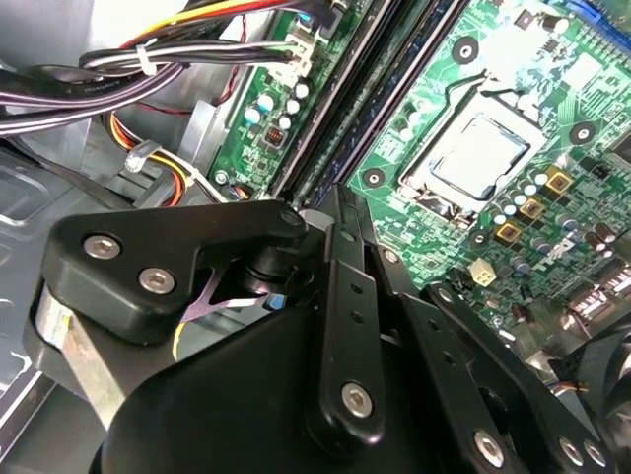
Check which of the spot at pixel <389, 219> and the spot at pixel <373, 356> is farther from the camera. the spot at pixel <389, 219>
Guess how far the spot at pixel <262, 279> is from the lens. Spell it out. eleven centimetres
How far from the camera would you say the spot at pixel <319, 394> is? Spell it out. six centimetres
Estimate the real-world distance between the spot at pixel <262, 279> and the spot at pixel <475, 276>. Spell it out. seventeen centimetres
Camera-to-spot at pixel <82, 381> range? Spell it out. seven centimetres
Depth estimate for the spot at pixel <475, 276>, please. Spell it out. twenty-three centimetres
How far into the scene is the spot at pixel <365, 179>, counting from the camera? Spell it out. twenty-two centimetres
